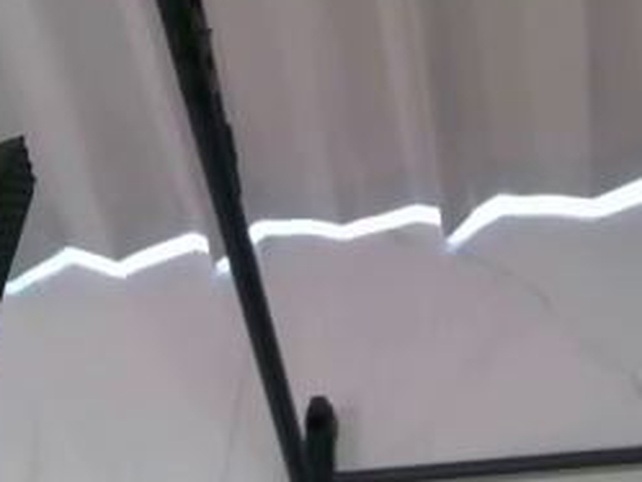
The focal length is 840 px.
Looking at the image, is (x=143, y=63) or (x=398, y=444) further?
(x=143, y=63)

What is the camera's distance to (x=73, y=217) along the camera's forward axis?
1.433m

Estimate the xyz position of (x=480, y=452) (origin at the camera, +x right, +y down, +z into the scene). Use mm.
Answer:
(190, 251, 1030)

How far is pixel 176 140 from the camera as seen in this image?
129.2cm

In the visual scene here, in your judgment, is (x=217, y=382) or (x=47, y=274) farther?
(x=47, y=274)

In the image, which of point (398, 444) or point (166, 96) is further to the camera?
point (166, 96)

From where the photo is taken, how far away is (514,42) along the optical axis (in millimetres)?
1250

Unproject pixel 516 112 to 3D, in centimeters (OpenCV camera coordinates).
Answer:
(30.6, -20.2, 131.7)

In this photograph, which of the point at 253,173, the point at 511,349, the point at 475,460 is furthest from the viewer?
the point at 253,173

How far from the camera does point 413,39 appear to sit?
1.225m

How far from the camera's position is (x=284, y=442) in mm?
842

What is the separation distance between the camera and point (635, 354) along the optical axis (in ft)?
3.675

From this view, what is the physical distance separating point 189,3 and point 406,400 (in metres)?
0.673

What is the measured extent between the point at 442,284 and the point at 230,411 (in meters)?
0.377

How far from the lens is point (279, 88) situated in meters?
1.295

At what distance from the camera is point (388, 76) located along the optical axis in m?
1.280

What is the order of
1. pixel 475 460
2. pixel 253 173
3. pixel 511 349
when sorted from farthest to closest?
pixel 253 173 → pixel 511 349 → pixel 475 460

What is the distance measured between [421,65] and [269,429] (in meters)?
0.565

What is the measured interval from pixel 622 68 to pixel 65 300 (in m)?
0.950

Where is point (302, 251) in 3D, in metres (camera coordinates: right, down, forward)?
(-0.031, 0.016, 1.407)

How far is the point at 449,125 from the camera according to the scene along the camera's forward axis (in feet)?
4.269

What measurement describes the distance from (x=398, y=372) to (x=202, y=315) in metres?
0.329

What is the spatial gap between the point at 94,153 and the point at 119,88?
0.136 meters
